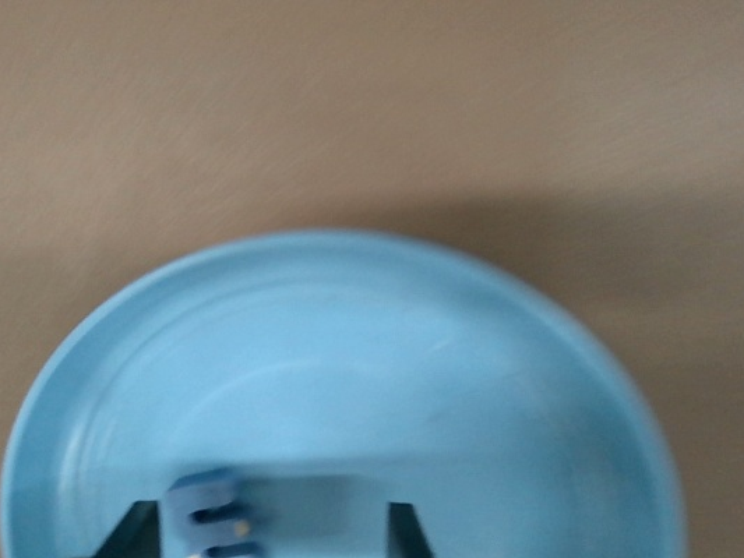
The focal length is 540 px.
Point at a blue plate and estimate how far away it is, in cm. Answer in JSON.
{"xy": [362, 370], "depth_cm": 16.7}
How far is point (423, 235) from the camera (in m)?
0.160
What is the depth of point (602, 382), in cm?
14.1
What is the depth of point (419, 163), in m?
0.156
